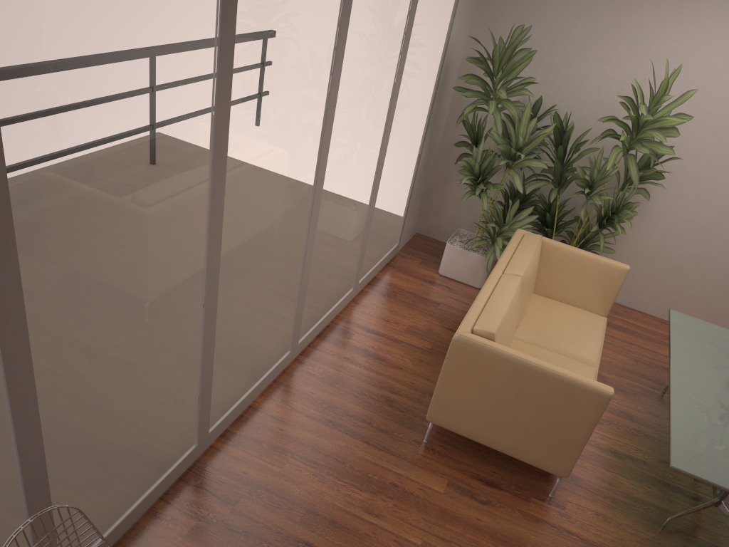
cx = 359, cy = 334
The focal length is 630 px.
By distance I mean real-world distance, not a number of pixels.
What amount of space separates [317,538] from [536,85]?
4.14 m

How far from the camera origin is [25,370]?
191cm

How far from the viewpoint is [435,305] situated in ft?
17.0

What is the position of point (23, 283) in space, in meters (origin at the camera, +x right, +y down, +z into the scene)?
(-0.96, -0.15, 1.78)

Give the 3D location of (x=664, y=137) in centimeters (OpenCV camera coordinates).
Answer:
(207, -134, 427)

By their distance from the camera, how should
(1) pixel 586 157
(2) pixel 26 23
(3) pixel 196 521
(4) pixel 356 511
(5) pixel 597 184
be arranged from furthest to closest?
(1) pixel 586 157 → (5) pixel 597 184 → (4) pixel 356 511 → (3) pixel 196 521 → (2) pixel 26 23

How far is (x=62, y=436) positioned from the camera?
7.25 feet

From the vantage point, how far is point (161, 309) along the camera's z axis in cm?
250

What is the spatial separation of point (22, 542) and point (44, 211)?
1.22 m

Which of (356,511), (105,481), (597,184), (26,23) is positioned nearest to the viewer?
(26,23)

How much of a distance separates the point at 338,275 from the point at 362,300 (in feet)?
2.08

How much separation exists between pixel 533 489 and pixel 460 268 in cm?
241

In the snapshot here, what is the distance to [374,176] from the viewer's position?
14.3 ft

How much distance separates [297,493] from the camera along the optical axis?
3.30 metres

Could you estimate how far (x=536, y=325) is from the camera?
438 cm

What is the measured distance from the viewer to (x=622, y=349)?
203 inches

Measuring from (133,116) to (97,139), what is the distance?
0.16 metres

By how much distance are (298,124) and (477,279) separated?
2.90 m

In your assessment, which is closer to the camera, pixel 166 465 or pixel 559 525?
pixel 166 465

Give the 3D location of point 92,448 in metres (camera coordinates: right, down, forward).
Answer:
(-1.03, 0.44, 2.41)

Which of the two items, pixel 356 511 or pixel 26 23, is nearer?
pixel 26 23

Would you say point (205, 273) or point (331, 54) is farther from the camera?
point (331, 54)

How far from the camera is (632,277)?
5.69m
